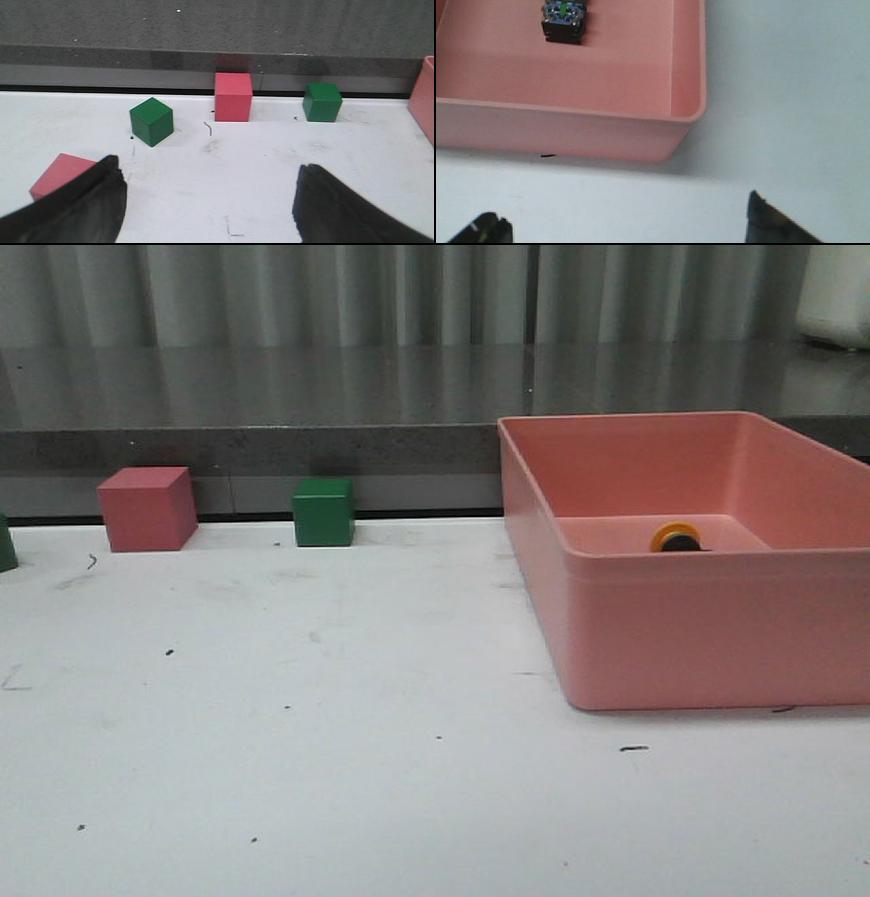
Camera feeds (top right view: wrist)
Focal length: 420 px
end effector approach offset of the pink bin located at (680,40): 26.6 cm.
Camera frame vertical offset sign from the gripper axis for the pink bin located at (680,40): Up.
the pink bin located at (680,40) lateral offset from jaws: Right by 4.8 cm.
